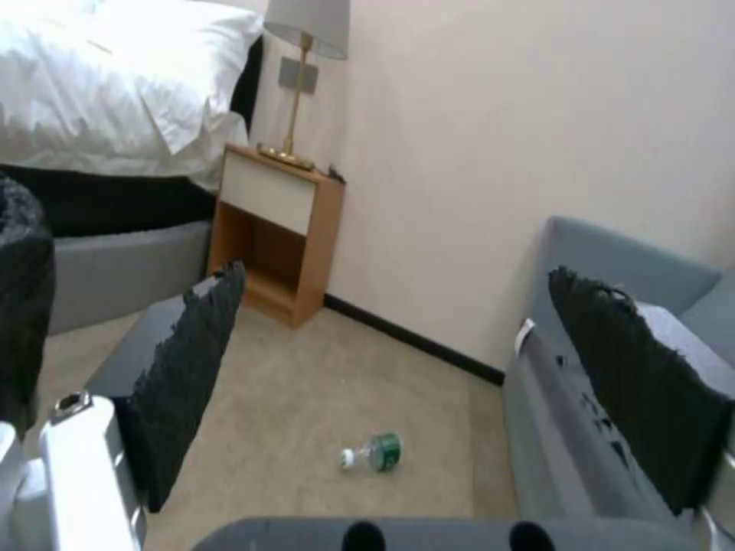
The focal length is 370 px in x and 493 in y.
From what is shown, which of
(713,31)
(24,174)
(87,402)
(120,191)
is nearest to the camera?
(87,402)

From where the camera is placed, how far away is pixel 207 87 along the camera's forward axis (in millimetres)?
1419

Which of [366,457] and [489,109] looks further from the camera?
[489,109]

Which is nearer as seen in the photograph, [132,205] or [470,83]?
[132,205]

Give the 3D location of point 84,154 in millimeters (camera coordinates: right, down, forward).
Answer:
(-703, -226, 916)

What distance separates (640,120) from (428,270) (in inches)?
34.57

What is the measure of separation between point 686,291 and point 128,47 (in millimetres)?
1847

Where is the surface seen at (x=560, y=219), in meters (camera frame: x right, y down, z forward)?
(0.702, -0.155, 1.356)

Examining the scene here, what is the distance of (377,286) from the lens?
1657 millimetres

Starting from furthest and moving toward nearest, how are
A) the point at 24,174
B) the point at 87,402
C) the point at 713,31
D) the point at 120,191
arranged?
the point at 713,31 > the point at 120,191 > the point at 24,174 > the point at 87,402

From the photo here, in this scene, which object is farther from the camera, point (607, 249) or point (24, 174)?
point (607, 249)

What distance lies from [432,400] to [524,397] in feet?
1.12

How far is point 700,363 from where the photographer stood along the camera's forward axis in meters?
0.08

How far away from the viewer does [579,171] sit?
1421 millimetres

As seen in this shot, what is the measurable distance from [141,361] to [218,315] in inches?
1.14

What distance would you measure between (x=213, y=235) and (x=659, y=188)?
1.67 metres

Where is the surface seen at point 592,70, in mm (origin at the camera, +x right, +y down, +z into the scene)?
(834, -574, 1375)

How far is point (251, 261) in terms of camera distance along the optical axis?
1.71 metres

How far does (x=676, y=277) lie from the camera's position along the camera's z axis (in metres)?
1.23

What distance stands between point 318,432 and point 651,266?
3.827ft

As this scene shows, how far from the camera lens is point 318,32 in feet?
4.28

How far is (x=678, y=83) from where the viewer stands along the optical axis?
4.298 ft

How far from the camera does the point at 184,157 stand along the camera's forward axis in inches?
46.10
